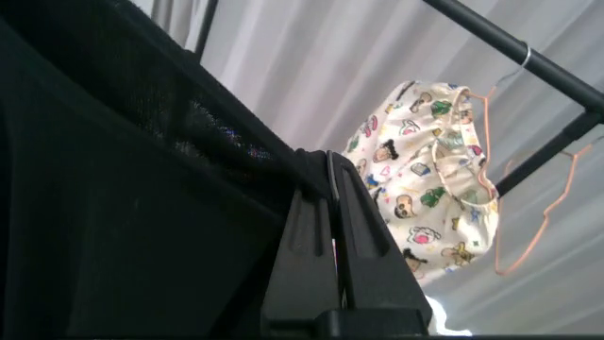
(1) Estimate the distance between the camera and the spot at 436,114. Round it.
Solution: ~55 cm.
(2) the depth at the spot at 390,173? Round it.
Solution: ~61 cm.
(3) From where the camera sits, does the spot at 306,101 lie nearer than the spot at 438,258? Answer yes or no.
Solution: No.
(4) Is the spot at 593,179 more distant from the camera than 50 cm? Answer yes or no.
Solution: Yes.
